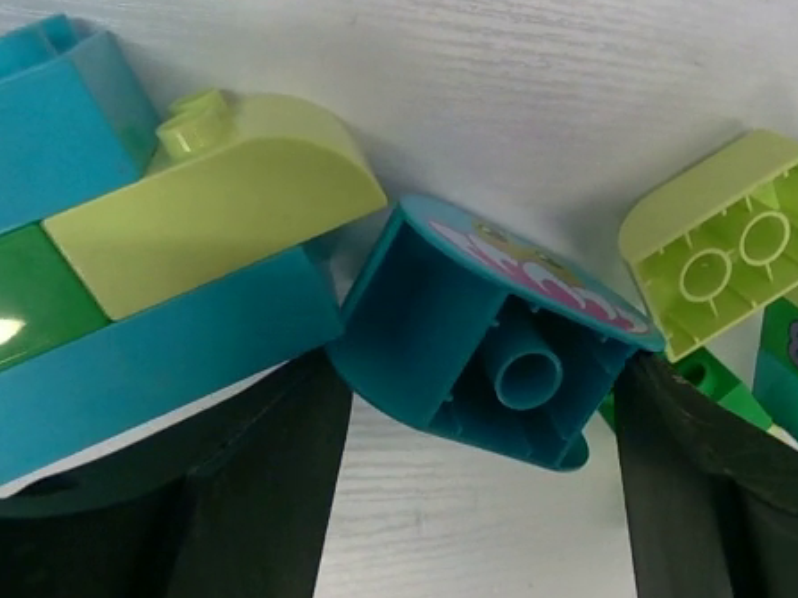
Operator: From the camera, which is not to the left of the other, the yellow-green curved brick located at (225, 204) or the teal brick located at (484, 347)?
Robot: The teal brick
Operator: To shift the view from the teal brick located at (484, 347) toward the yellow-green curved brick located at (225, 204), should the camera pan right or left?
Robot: Left
